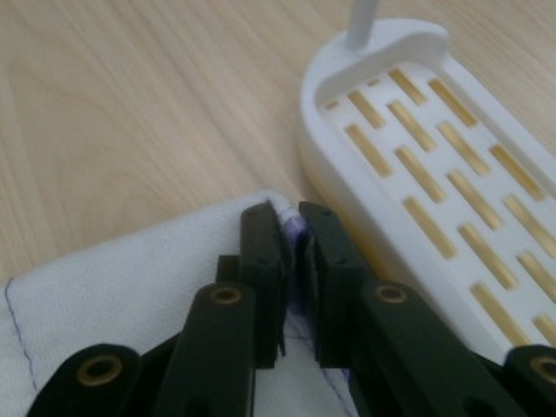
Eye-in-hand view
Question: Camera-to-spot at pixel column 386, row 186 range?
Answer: Its depth is about 4.9 in.

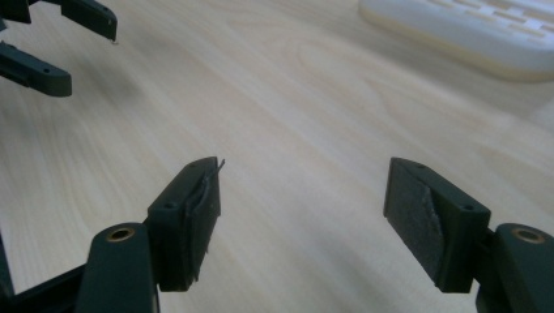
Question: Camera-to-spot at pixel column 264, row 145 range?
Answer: Its depth is about 7.6 in.

